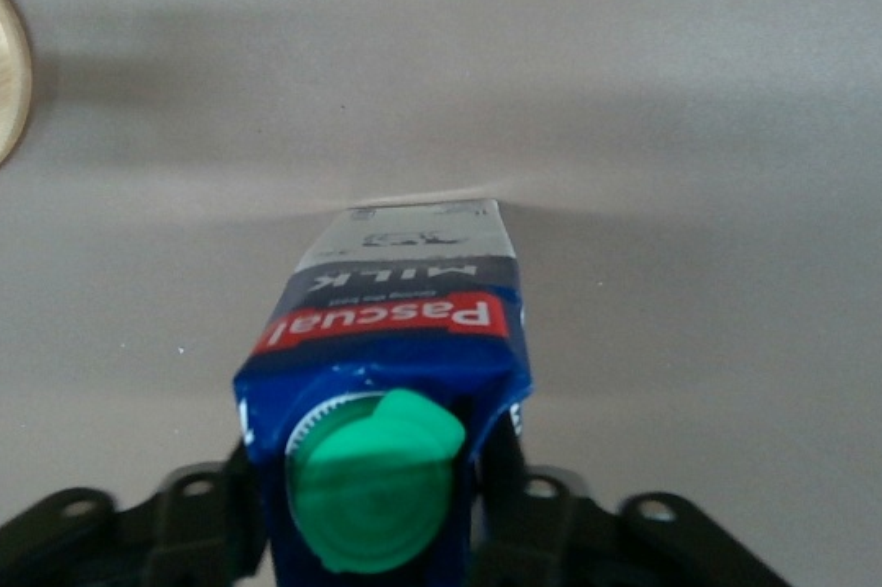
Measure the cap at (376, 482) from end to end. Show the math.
Actual size ≈ 3.4 cm
Edge pixels: (376, 396), (376, 571)
Apparent size = 571 - 396 = 175 px
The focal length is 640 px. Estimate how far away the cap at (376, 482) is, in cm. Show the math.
Distance from the camera = focal length × actual size / apparent size = 640 × 3.4 / 175 = 12.4 cm
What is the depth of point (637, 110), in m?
0.297
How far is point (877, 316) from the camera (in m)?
0.319
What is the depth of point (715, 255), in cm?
31.2
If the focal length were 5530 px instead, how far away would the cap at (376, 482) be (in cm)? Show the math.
Distance from the camera = focal length × actual size / apparent size = 5530 × 3.4 / 175 = 107.4 cm
